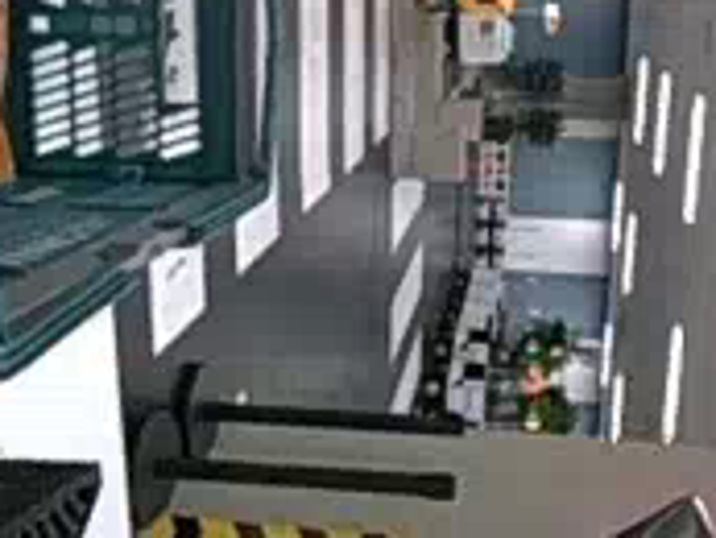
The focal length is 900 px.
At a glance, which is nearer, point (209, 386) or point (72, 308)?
point (72, 308)

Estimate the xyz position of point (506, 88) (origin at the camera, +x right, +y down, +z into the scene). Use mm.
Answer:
(1986, -2392, 11617)

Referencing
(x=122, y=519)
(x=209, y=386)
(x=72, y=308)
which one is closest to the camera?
(x=72, y=308)

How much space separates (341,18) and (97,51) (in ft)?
14.319

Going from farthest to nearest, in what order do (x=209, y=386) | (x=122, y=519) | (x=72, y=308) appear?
(x=209, y=386) → (x=122, y=519) → (x=72, y=308)

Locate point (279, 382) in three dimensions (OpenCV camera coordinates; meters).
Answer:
(-0.333, 0.493, 4.052)

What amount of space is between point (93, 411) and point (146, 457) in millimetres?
2003

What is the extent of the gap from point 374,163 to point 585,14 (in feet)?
20.800

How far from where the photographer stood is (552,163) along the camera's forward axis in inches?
458.99

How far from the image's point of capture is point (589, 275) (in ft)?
38.041

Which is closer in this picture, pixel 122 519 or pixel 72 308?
pixel 72 308

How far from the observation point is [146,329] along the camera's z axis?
8.623 ft

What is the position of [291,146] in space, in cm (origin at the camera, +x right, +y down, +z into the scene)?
(-27.9, -54.2, 395.0)

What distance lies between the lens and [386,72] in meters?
6.166

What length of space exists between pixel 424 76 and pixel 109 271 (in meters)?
7.234

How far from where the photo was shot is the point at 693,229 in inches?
317.27

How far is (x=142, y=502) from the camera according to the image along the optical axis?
262.6 centimetres

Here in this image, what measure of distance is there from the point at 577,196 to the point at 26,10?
11.439 metres

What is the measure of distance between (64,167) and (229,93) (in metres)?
0.113

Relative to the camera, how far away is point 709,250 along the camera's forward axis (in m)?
7.401

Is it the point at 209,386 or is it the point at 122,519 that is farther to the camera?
the point at 209,386

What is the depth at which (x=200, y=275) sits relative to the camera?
9.850 ft

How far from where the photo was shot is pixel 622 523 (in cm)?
268.9
